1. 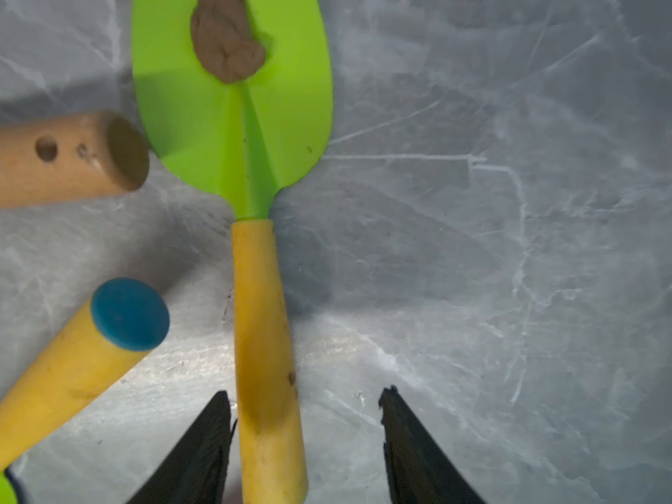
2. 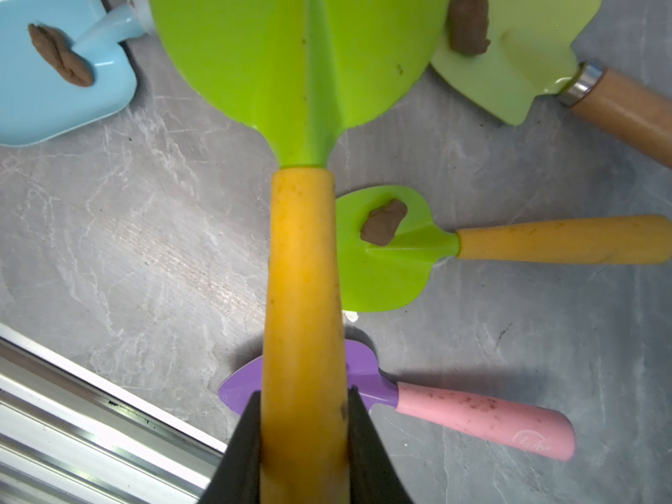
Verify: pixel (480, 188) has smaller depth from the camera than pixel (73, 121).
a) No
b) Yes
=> a) No
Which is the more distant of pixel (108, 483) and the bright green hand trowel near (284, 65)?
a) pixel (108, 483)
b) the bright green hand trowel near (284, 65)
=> a) pixel (108, 483)
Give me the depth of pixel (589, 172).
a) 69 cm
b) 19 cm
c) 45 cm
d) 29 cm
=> b) 19 cm
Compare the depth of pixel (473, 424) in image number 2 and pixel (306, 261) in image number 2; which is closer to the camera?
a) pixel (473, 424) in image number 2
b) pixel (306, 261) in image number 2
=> b) pixel (306, 261) in image number 2
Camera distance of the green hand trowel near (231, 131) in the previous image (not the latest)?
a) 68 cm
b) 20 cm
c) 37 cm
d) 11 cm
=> d) 11 cm
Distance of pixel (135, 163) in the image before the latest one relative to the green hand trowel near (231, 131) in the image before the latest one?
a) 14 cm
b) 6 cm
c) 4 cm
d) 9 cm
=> c) 4 cm
